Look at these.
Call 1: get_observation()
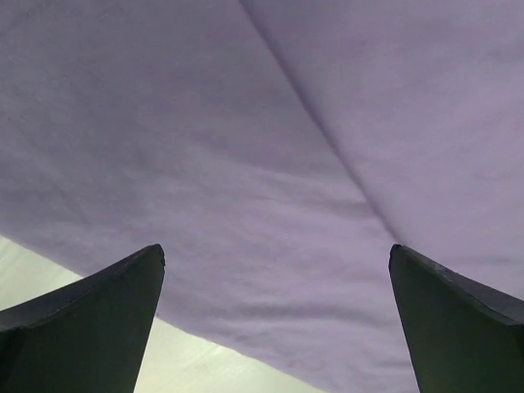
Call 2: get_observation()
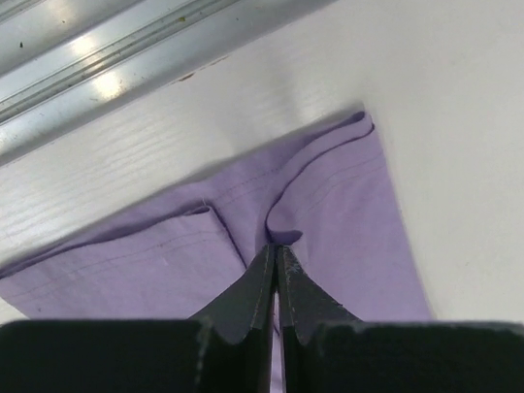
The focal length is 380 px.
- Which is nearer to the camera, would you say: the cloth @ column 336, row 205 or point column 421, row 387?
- point column 421, row 387
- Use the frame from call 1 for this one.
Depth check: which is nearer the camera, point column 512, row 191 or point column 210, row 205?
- point column 210, row 205
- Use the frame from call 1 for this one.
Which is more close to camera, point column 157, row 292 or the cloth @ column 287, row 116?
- point column 157, row 292
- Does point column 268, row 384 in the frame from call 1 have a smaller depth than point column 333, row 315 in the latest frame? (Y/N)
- N
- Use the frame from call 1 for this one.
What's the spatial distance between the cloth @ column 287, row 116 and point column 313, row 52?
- 2.8 cm
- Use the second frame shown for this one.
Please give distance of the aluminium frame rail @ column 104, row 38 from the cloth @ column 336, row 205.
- 14.3 cm
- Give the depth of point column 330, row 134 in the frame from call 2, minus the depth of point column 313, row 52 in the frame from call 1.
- 3.7 cm
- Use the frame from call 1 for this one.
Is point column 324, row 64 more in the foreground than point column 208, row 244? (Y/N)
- Y
